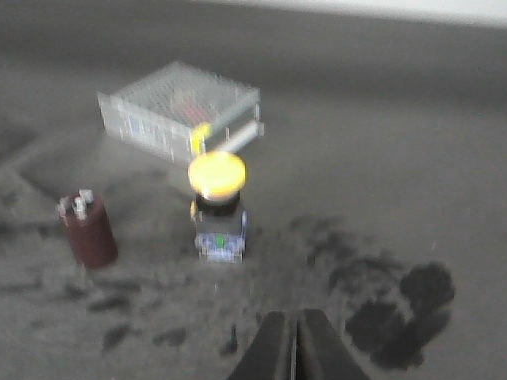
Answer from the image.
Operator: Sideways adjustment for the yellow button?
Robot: left: 1.9 in
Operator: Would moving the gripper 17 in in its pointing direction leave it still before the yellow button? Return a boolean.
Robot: false
